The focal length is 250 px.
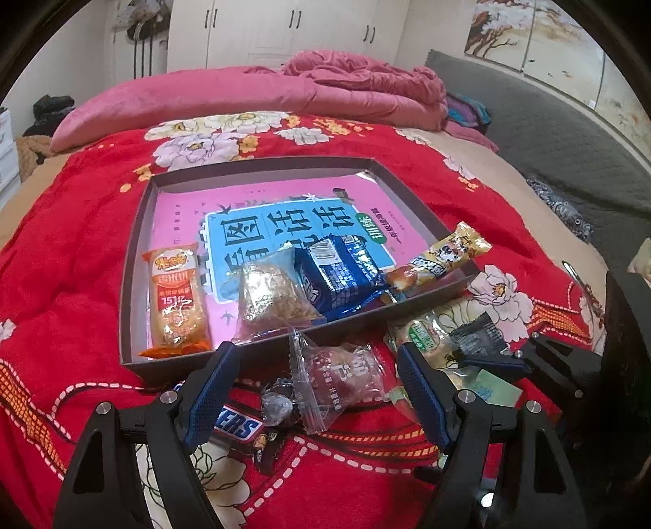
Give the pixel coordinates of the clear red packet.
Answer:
(342, 378)

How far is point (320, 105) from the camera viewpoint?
56.5 cm

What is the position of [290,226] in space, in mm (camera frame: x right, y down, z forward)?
(-30, -52, 244)

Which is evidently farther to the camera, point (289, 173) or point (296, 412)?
point (289, 173)

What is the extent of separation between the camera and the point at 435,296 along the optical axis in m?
0.19

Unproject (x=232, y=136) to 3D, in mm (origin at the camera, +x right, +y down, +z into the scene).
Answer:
(-145, -233, 345)

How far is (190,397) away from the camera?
0.07 metres

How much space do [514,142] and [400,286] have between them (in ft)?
5.17

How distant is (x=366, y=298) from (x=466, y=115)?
154.4cm

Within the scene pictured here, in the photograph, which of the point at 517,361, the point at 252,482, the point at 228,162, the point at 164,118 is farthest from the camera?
the point at 164,118

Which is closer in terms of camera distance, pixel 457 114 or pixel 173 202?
pixel 173 202

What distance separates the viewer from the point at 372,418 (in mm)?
142

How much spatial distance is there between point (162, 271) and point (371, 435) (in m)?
0.18

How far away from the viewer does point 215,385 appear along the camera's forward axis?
84 mm

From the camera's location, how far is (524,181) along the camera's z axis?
0.83 meters

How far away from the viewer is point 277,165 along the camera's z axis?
291 millimetres

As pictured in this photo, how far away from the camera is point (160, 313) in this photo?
0.14m
